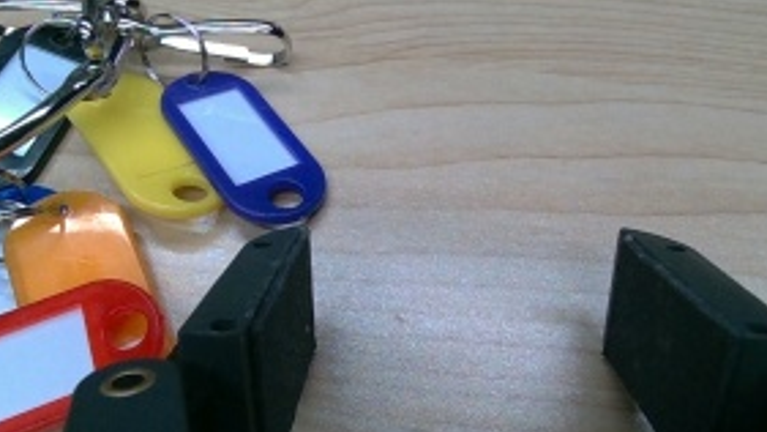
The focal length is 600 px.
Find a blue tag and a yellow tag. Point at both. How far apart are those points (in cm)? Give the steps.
Blue tag: at (255, 162), depth ≈ 12.1 cm
Yellow tag: at (124, 127), depth ≈ 12.4 cm
Difference in the image plane ≈ 3.0 cm
Depth difference = 12.4 − 12.1 = 0.3 cm
Straight-line distance = √(difference in the image plane² + depth difference²) = √(3.0² + 0.3²) = 3.0 cm
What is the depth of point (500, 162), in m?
0.13
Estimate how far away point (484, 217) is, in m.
0.12
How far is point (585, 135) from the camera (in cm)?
13.3
